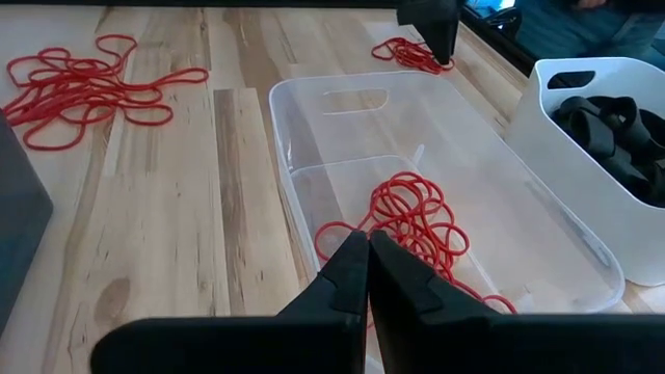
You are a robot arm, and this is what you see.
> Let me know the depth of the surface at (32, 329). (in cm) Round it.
18 cm
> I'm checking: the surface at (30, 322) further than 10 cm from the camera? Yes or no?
Yes
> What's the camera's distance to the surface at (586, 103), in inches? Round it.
13 in
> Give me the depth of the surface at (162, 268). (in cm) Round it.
22 cm
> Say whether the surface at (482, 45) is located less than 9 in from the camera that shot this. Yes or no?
No
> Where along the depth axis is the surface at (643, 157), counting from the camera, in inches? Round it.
11 in
